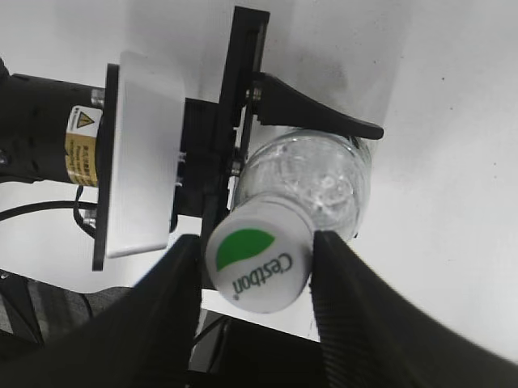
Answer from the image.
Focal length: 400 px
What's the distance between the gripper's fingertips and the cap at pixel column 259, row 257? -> 2 millimetres
